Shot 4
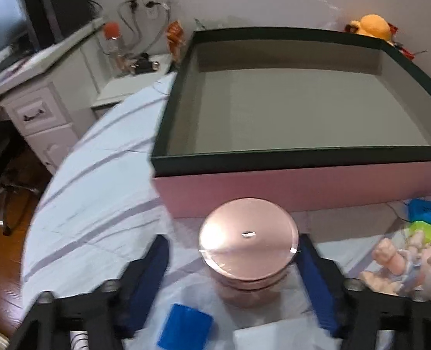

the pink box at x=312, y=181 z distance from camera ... 13 cm
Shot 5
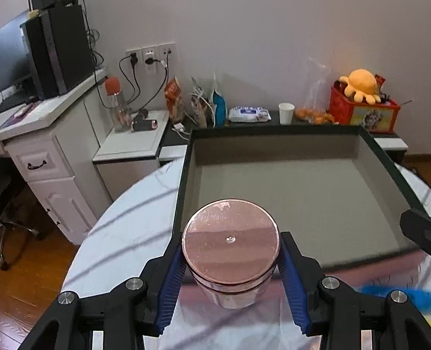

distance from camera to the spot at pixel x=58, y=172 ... 76 cm
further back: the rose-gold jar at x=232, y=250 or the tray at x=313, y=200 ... The tray
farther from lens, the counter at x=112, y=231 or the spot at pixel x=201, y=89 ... The spot at pixel x=201, y=89
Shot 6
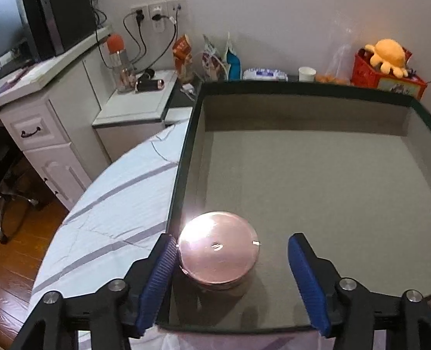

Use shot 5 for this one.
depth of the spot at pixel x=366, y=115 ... 92 cm
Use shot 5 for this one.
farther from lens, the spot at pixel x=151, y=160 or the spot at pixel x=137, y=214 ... The spot at pixel x=151, y=160
